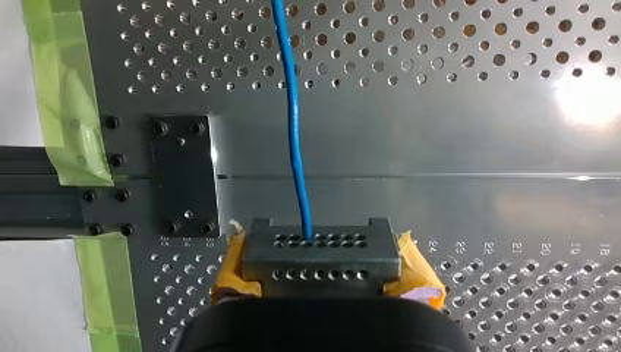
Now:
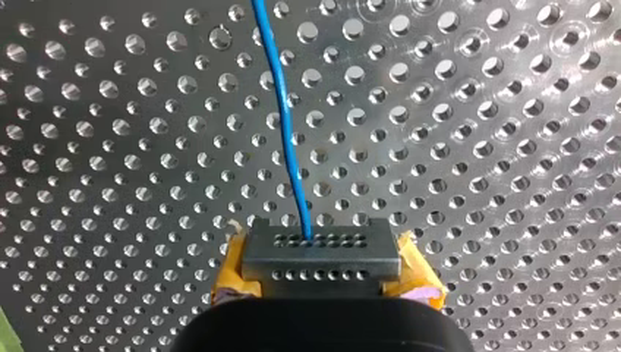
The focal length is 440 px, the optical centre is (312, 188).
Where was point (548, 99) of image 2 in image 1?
[546, 324]
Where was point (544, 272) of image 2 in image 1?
out of view
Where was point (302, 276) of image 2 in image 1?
moved
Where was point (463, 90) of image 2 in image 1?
[495, 314]
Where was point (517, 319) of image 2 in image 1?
out of view
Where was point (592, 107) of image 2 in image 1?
[573, 331]
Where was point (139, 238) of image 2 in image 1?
out of view
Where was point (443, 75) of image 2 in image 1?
[482, 304]
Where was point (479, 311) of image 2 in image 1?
out of view
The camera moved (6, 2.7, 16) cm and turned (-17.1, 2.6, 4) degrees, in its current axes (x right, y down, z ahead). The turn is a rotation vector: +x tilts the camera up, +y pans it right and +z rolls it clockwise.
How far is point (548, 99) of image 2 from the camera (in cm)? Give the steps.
Match in image 1: (546, 324)
Lens distortion: small
Without the rotation = (546, 324) rotated by (17.1, -2.6, -4) degrees = (516, 172)
Disparity in y = 172 − 99 = 73 px
Pixels from centre = 172 − 188 = -16 px
Depth = (focal length × move down − pixels from centre × move ahead) ÷ disparity = (440 × 2.7 − (-16) × 16) ÷ 73 = (1188 − (-256)) ÷ 73 = 1444 ÷ 73 = 19.8 cm
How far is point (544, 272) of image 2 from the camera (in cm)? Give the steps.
Match in image 1: out of view, so can't triangulate
Estimated depth ≈ 25.3 cm
